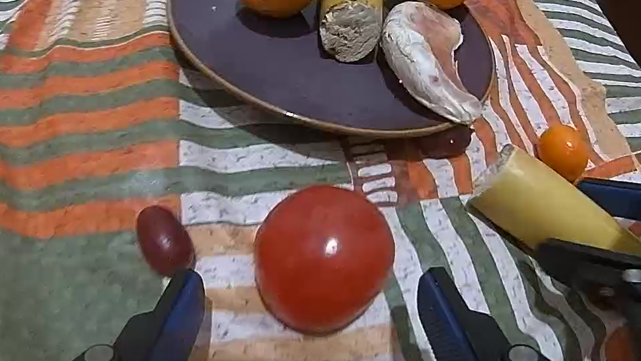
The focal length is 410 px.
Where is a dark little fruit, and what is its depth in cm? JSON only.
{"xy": [166, 244], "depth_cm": 13.5}
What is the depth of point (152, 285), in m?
0.137
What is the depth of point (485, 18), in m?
0.264
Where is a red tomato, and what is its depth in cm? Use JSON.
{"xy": [324, 244], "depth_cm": 12.1}
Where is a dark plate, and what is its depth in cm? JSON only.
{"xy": [277, 65], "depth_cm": 20.3}
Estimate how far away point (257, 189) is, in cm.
16.8
